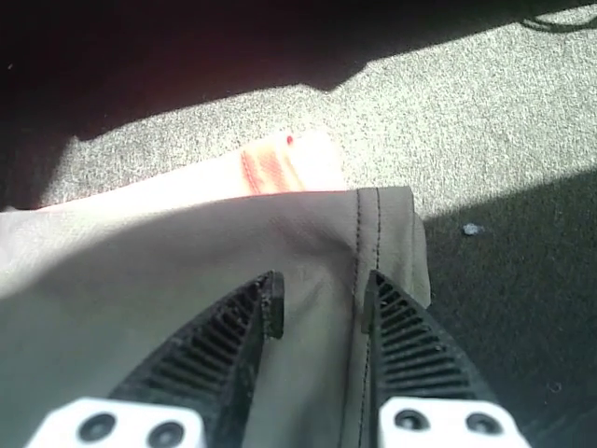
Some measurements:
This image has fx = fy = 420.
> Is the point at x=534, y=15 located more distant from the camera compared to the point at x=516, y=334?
Yes
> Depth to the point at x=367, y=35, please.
236 mm
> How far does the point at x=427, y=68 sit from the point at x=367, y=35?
38 mm
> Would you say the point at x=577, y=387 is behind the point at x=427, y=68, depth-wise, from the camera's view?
No
